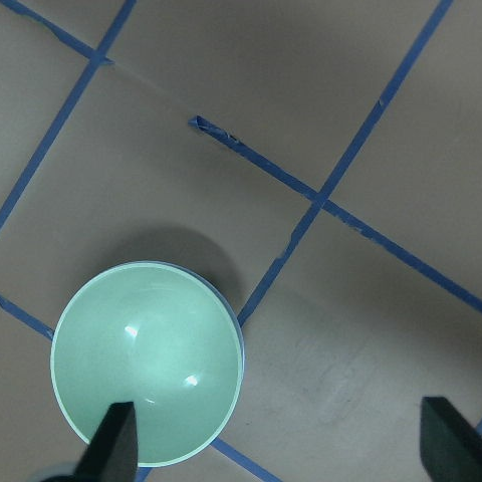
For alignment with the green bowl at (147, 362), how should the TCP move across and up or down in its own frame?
The gripper should go 9.7 centimeters left and 7.9 centimeters down.
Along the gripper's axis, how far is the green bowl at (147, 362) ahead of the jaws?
25.2 centimeters along the approach axis.
